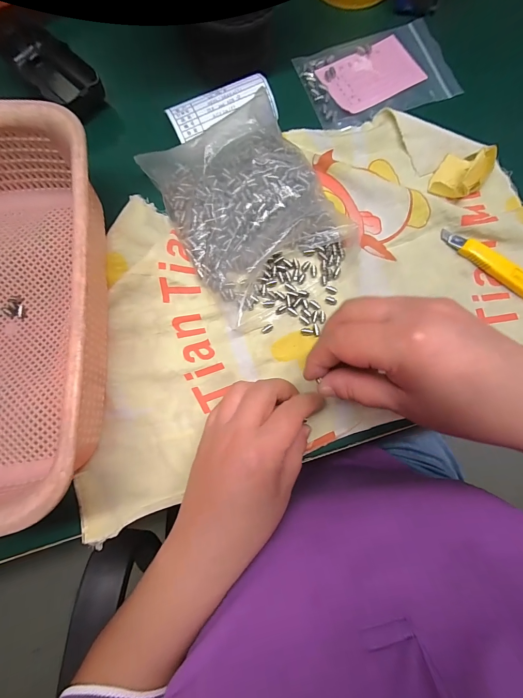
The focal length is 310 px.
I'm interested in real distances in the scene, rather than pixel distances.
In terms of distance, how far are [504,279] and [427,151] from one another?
5.67 inches

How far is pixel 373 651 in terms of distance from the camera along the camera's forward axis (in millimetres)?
157

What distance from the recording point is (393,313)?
0.167m

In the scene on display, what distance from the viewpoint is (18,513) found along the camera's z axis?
0.167 meters

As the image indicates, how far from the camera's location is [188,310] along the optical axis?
0.276 m

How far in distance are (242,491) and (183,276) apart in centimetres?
18.4

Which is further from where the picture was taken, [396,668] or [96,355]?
[96,355]

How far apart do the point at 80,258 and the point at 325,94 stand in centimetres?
30.1

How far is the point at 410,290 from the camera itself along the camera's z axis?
28.3 cm

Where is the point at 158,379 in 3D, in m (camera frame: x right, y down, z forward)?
(-0.086, 0.025, 0.261)

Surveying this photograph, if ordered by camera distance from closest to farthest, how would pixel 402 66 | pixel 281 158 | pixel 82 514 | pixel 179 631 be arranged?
pixel 179 631 → pixel 82 514 → pixel 281 158 → pixel 402 66

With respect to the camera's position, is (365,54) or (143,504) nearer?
(143,504)

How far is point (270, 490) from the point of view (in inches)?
7.59

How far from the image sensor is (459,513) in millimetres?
213

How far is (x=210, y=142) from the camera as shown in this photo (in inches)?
10.10

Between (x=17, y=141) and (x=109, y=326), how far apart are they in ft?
0.525

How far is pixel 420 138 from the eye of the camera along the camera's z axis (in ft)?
0.990

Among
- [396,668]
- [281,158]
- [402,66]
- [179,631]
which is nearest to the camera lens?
[396,668]

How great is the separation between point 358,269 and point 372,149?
0.135 metres

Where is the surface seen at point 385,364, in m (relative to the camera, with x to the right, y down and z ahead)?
(0.063, 0.008, 0.159)

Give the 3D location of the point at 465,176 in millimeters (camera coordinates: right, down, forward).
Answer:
(187, -158, 286)

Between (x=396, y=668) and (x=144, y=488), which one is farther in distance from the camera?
(x=144, y=488)

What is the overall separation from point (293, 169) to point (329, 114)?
8.5cm
